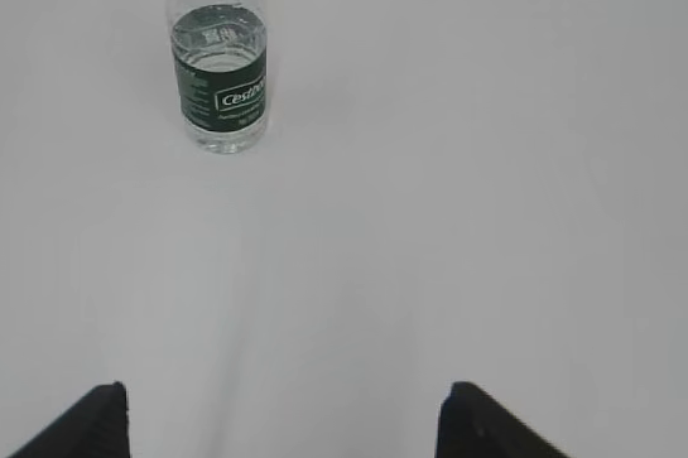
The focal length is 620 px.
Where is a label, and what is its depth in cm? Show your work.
Position in the image: (221, 102)
Endpoints: (181, 95), (264, 90)
Apparent size = √((264 - 181)² + (95 - 90)²) = 83 px
Real size ≈ 5.5 cm
Distance = focal length × real size / apparent size = 620 × 5.5 / 83 = 41.1 cm
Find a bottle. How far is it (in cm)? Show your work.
Position in the image: (217, 32)
Endpoints: (176, 74), (265, 73)
Apparent size = √((265 - 176)² + (74 - 73)²) = 89 px
Real size ≈ 5.6 cm
Distance = focal length × real size / apparent size = 620 × 5.6 / 89 = 39.0 cm
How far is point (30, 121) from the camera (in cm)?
45.3
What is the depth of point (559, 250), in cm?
41.8
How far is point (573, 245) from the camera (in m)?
0.42
